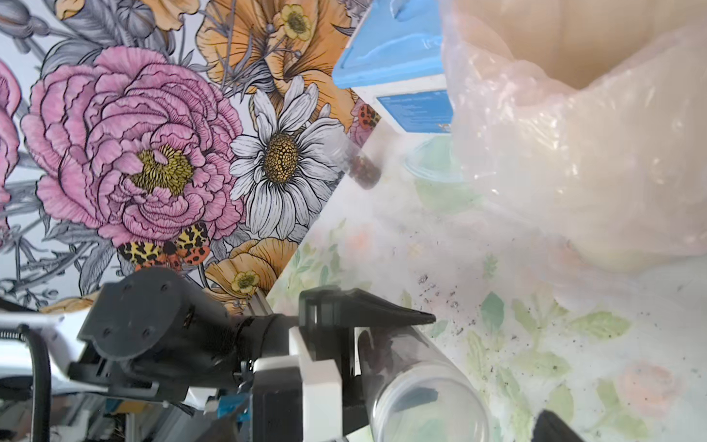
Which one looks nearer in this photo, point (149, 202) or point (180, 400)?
point (180, 400)

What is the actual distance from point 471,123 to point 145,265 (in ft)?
2.23

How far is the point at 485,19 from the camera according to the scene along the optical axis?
27.5 cm

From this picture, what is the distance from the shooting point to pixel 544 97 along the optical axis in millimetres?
166

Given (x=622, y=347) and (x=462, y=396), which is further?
(x=622, y=347)

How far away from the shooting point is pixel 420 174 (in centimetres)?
60.5

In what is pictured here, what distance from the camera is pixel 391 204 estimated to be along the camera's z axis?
620 millimetres

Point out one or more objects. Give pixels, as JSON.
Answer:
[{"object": "clear jar", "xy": [429, 371]}]

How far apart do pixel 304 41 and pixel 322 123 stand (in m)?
0.15

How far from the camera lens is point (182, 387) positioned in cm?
23.2

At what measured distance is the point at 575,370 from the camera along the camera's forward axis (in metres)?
0.31

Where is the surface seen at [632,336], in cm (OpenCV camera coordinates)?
(27.8, 10.6, 29.2)

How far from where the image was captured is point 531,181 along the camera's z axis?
19.0 centimetres

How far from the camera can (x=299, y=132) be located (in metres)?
0.74

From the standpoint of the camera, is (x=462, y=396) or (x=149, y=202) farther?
(x=149, y=202)

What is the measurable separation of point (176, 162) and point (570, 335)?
0.68 m

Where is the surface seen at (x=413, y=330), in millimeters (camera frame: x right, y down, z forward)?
(46, 77, 238)

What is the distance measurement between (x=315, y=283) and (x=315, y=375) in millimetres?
510
